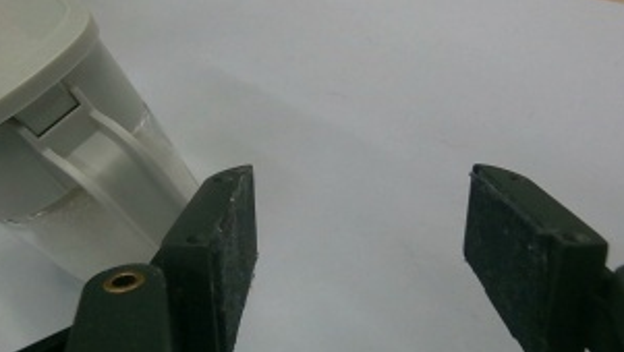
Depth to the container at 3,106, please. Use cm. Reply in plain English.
The container at 3,106 has a depth from the camera of 12.4 centimetres.
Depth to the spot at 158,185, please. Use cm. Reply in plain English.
The spot at 158,185 has a depth from the camera of 15.9 centimetres.
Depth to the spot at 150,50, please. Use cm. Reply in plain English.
The spot at 150,50 has a depth from the camera of 35.0 centimetres.
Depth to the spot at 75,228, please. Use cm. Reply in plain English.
The spot at 75,228 has a depth from the camera of 17.9 centimetres.
